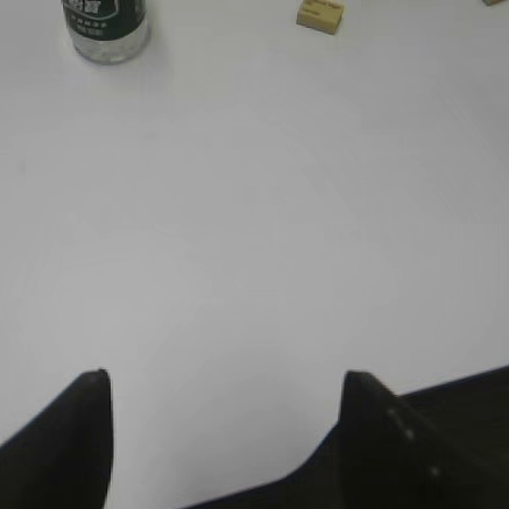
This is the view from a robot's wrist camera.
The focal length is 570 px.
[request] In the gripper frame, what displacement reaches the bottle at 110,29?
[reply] left by 75 mm / up by 80 mm / forward by 327 mm
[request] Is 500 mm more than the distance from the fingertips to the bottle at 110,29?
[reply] yes
